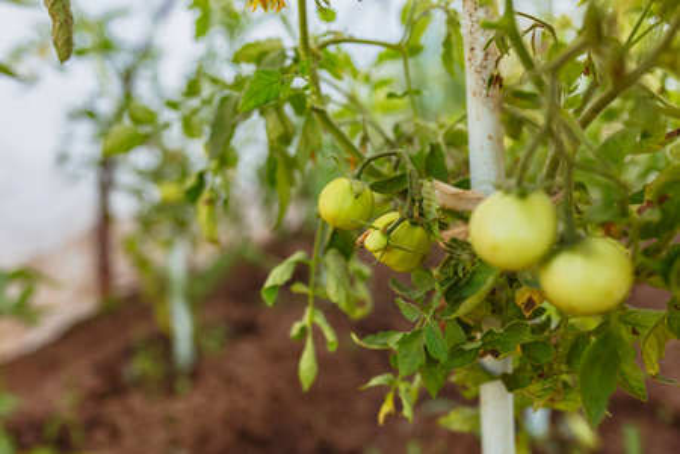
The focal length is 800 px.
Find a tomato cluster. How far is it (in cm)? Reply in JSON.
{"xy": [558, 268], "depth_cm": 40.6}
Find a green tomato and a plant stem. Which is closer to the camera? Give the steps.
Green tomato: at (588, 276), depth ≈ 39.7 cm
Plant stem: at (313, 267), depth ≈ 67.6 cm
Comparison: 39.7 < 67.6
Closer to the camera: green tomato
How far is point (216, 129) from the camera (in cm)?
66.9
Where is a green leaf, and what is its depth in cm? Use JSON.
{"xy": [599, 376], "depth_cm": 44.7}
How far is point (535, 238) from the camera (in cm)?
39.4
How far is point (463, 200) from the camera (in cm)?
54.8
